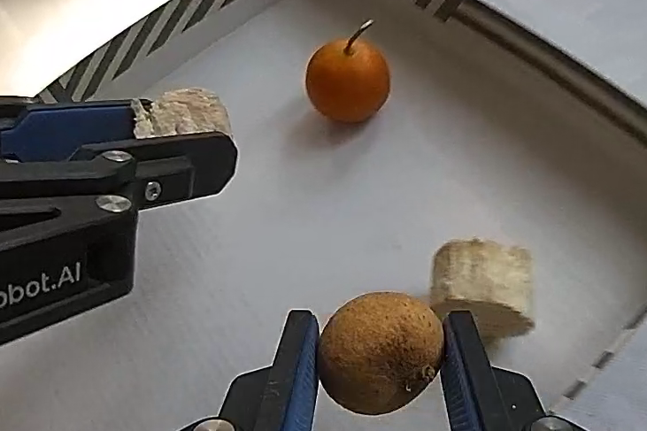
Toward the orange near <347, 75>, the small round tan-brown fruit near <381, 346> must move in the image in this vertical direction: up.
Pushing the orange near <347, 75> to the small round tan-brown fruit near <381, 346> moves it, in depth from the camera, closer
